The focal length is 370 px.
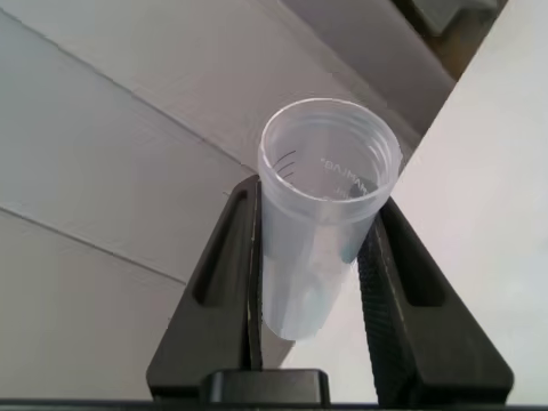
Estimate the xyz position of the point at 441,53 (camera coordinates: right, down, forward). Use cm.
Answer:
(68.7, -62.7, 151.2)

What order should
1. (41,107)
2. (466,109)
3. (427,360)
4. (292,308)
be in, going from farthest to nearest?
(41,107) > (466,109) > (292,308) > (427,360)

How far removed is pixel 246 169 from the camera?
1.116m

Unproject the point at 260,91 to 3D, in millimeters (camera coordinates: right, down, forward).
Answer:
(-32, -273, 884)

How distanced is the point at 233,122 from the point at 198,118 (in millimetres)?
94

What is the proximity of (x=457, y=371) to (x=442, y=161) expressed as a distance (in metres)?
0.334

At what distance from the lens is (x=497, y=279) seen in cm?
27.8

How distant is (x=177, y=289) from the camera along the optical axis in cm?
109.7

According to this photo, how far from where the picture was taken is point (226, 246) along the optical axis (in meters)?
0.096

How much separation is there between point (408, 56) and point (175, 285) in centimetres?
95.2

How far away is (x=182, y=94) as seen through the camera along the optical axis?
0.915 meters

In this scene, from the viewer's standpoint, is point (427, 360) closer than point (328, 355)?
Yes

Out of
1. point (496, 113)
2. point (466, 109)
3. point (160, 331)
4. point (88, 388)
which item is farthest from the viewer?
point (160, 331)

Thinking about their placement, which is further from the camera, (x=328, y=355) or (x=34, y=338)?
(x=34, y=338)

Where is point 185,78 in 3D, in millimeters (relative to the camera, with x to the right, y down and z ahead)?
(-212, -304, 877)

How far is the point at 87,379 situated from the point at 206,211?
53.7 cm

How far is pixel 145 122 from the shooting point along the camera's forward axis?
955 mm

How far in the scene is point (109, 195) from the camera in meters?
0.959

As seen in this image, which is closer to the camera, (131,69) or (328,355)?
(328,355)

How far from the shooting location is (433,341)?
2.85 inches

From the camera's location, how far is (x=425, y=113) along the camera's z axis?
47.55 inches

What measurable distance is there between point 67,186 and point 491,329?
94.2 centimetres

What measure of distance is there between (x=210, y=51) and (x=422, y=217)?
64.7 cm
